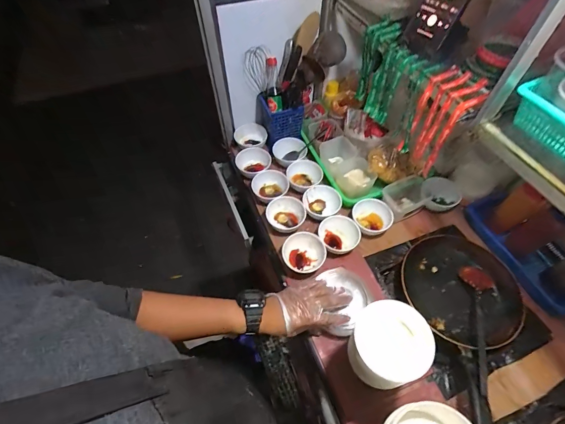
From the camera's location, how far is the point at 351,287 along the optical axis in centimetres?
63.2

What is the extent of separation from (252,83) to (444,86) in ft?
1.65

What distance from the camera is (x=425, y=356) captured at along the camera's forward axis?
0.41 metres

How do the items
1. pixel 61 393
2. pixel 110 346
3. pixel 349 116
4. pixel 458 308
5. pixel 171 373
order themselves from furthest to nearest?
pixel 349 116, pixel 458 308, pixel 171 373, pixel 110 346, pixel 61 393

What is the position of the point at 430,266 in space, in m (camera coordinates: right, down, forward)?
(0.336, 0.125, 0.680)

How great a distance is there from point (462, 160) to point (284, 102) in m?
0.50

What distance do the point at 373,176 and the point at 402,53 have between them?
283 mm

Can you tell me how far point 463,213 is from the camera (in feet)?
2.54

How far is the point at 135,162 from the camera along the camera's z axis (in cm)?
100.5

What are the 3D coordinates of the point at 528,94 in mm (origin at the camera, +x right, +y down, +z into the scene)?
(328, -156, 398)

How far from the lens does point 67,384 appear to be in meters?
0.20

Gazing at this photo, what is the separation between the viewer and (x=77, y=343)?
22.2 cm

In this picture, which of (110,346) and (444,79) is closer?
(110,346)

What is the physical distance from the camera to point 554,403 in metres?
0.53

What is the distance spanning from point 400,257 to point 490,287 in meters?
0.18

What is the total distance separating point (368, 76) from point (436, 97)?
0.683ft

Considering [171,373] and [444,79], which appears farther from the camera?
[444,79]

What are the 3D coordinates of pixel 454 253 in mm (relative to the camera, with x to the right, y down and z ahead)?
(392, 96, 682)

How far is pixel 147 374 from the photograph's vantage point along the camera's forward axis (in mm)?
246

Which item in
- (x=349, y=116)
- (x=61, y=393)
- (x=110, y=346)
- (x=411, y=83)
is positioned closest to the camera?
(x=61, y=393)

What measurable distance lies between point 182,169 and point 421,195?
76.9 centimetres

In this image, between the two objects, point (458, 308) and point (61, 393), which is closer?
point (61, 393)

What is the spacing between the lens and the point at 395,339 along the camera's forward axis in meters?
0.44
